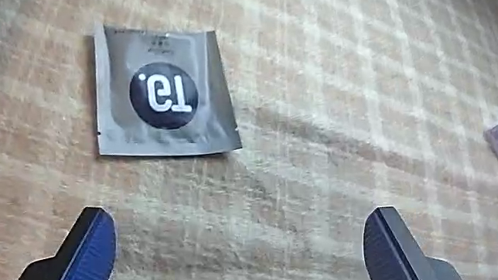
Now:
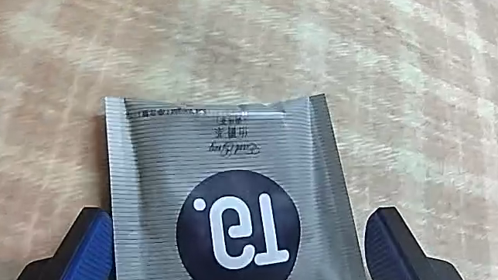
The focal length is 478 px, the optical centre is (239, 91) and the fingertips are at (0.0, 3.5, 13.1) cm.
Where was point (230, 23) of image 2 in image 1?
out of view
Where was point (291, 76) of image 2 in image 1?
[239, 23]
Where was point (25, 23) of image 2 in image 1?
out of view
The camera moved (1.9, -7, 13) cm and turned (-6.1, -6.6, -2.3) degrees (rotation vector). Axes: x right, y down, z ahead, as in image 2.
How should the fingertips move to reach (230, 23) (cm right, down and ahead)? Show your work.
Match in image 1: out of view, so can't triangulate
Depth by eye ≈ 16.8 cm
Right of the camera = (x − centre x) × depth / focal length = (230 − 239) × 16.8 / 478 = -0.3 cm
Down from the camera = (y − centre y) × depth / focal length = (23 − 91) × 16.8 / 478 = -2.4 cm
Offset = (right, down, depth) − fingertips = (-0.3, -2.4, 16.8) − (0.0, 3.5, 13.1) = (-0.3, -5.9, 3.7) cm
Between the fingers? no
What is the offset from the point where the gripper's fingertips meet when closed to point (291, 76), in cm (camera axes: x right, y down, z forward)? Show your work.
Match in image 1: (239, 23)
Lens distortion: small
Without the rotation = (239, 23) rotated by (6.1, 6.6, 2.3) degrees = (299, -29)
Disparity in y = -29 − 76 = -105 px
Pixels from centre = -29 − 91 = -120 px
Depth = (focal length × move down − pixels from centre × move ahead) / disparity = (478 × (-7) − (-120) × 13) / (-105) = (-3346 − (-1560)) / (-105) = -1786 / (-105) = 17.0 cm
Right of the camera = (x − centre x) × depth / focal length = (291 − 239) × 17.0 / 478 = 1.8 cm
Down from the camera = (y − centre y) × depth / focal length = (76 − 91) × 17.0 / 478 = -0.5 cm
Offset = (right, down, depth) − fingertips = (1.8, -0.5, 17.0) − (0.0, 3.5, 13.1) = (1.8, -4.0, 3.9) cm
Between the fingers? no
